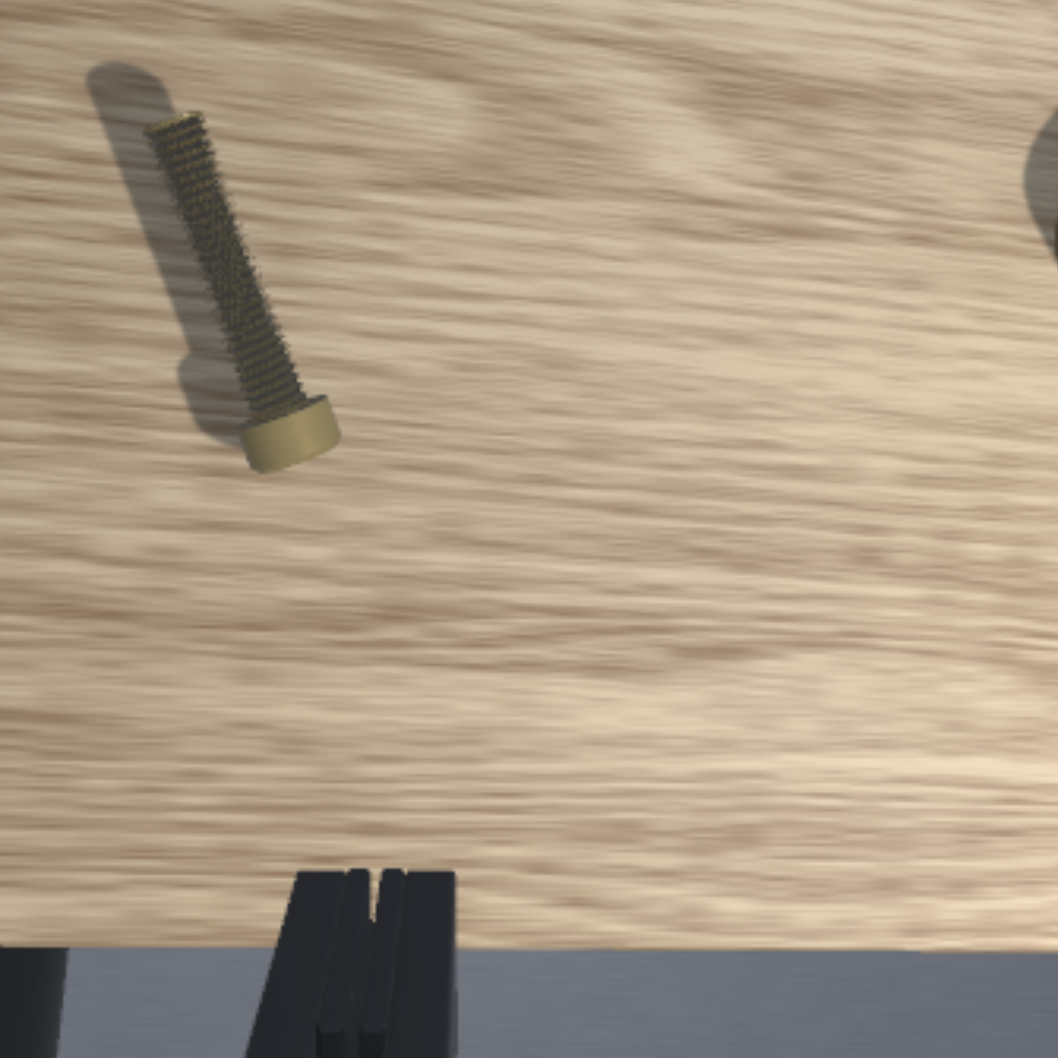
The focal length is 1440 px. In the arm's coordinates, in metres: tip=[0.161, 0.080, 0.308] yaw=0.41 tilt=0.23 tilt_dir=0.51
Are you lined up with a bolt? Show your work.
Bolt: pixel (238, 304)
Where the gripper would land: (229, 534)
Gap right in the picture ≈ 0.003 m
Gap up in the picture ≈ 0.060 m
Picture right, in the arm's axes = (cos(yaw), sin(yaw)) = (cos(0.41), sin(0.41)) = (0.917, 0.399)
Picture up, in the arm's axes = (-sin(yaw), cos(yaw)) = (-0.399, 0.917)
Move = gap right × picture right + gap up × picture up = 0.003 × (0.917, 0.399) + 0.060 × (-0.399, 0.917) = (-0.021, 0.056) m
Goal = tip + move = (0.161, 0.080) + (-0.021, 0.056) = (0.140, 0.136) m
Distance to move = √((-0.021)² + 0.056²) = 0.060 m
Lined up (within 0.02 m)? 0.060 ≥ 0.02, so no
